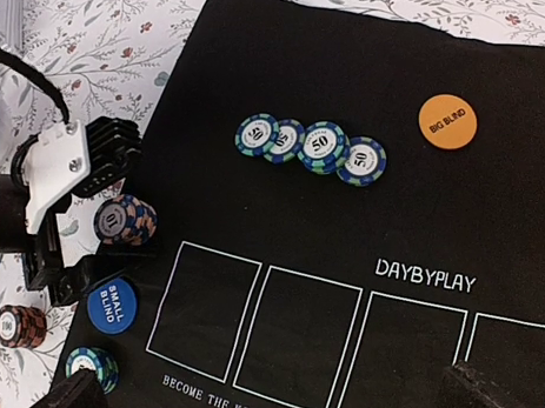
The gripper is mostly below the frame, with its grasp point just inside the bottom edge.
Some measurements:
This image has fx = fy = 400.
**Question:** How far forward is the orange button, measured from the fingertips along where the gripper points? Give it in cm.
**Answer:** Approximately 23.2 cm.

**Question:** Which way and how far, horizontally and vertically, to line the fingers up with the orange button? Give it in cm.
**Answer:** Jog 14.4 cm to the right and 1.4 cm up.

